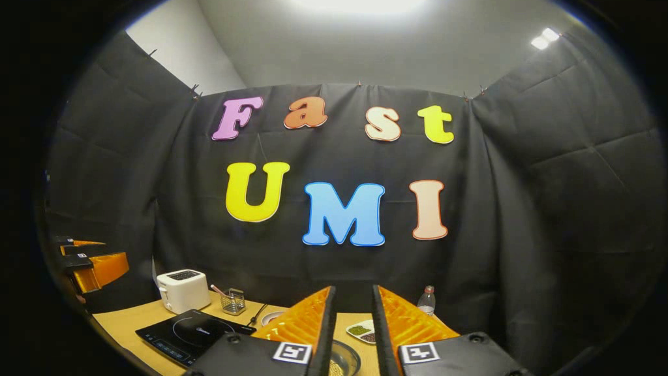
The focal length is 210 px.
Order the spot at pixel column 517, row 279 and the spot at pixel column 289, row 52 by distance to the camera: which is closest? The spot at pixel column 517, row 279
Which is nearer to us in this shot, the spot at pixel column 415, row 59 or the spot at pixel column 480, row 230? The spot at pixel column 480, row 230
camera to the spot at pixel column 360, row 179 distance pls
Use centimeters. About 96.0 centimeters
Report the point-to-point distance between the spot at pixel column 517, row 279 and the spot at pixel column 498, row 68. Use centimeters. About 272.1 centimeters
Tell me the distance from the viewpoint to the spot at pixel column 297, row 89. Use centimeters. About 118.7 centimeters
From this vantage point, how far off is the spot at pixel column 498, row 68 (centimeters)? About 157.0 centimeters
